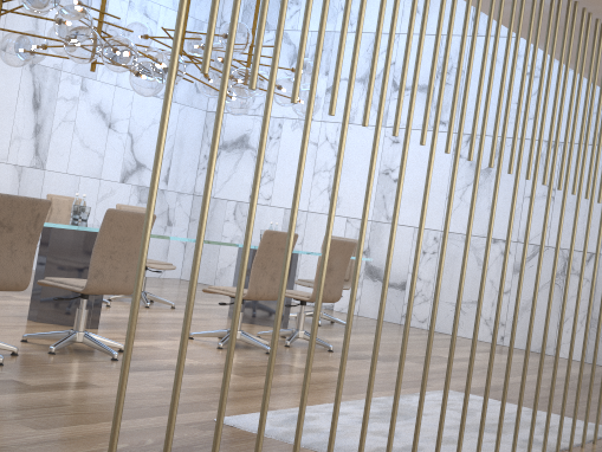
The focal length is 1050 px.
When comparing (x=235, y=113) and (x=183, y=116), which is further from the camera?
(x=183, y=116)

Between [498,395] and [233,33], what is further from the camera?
[498,395]

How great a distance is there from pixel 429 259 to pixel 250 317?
346 centimetres

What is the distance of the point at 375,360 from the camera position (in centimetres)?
406

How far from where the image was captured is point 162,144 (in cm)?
284

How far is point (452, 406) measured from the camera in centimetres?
720

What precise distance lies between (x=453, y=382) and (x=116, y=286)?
303 cm

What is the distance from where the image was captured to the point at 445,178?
13292 mm

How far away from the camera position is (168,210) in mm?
14964

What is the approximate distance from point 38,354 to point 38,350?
5.6 inches

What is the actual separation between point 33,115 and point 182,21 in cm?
1020

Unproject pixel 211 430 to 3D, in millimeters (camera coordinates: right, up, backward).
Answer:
(-450, -1014, -5283)

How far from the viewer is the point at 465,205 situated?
43.0 feet

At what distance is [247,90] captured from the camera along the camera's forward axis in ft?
30.4

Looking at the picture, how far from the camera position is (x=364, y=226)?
386cm

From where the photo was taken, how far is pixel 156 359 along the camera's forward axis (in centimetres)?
733

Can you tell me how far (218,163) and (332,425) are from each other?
1154cm

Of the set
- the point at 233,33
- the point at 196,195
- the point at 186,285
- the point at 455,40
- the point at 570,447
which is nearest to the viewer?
the point at 233,33

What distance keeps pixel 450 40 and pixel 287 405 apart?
285 cm

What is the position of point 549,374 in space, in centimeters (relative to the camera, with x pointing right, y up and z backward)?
(240, -143, -1035)

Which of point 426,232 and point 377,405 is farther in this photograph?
point 426,232

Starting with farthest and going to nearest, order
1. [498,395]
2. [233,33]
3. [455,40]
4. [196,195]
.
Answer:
[196,195]
[455,40]
[498,395]
[233,33]

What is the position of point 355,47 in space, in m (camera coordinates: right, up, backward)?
(0.19, 0.62, -3.65)
